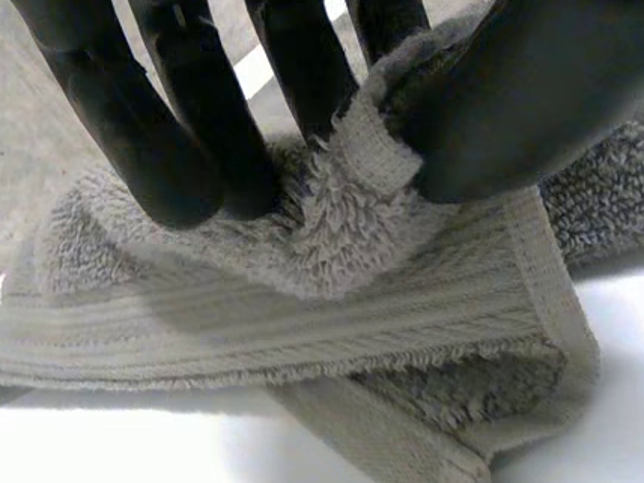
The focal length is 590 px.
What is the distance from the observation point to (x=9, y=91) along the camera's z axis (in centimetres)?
60.7

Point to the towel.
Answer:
(316,295)

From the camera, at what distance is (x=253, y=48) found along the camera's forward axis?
2.534 feet

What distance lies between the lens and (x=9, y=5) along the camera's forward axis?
23.75 inches

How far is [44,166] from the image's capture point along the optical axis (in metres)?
0.629
